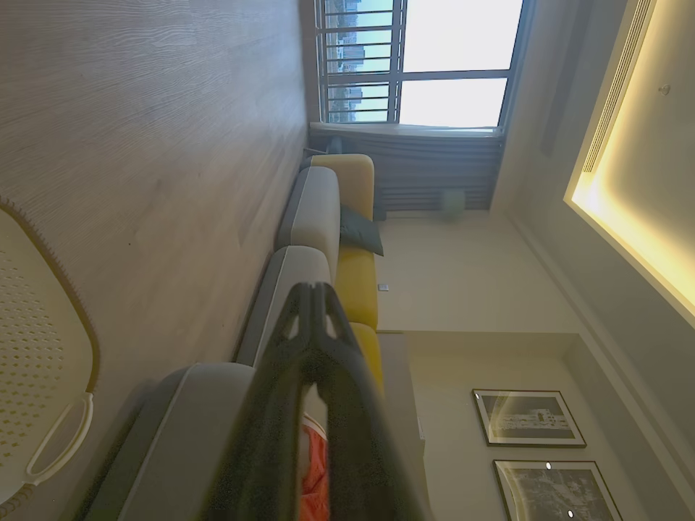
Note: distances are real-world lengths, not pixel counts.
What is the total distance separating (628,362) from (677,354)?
0.37 m

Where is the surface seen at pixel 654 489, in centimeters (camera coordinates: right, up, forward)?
(193.1, -144.7, 229.0)

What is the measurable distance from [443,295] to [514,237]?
150.7cm

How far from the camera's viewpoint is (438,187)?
426.3 cm

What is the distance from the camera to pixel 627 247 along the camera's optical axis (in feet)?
9.70

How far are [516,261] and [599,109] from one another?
1.53m

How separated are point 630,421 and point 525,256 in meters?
1.75

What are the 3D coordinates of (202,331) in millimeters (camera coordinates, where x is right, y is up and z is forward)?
(-479, -234, 1133)

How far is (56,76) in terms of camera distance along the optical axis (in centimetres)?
54.3

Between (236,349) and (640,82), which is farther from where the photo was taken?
(640,82)

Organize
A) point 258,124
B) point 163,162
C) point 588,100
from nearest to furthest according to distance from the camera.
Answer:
point 163,162 → point 258,124 → point 588,100

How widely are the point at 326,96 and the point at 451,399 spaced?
128.79 inches

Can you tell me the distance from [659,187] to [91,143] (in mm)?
3678

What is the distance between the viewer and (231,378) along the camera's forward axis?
77.0 cm

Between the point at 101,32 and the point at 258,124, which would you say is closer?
the point at 101,32

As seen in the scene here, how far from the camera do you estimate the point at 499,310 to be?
310.0cm

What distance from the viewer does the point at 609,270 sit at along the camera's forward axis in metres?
3.10

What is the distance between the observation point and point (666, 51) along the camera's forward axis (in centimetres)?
265.5

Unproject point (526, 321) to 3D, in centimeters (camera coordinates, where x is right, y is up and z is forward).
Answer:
(147.5, -50.5, 304.1)

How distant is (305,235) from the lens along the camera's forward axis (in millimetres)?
2110

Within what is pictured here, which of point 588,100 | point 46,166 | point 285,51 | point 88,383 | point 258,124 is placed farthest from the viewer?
point 588,100

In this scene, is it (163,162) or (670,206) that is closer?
(163,162)

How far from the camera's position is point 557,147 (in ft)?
12.54
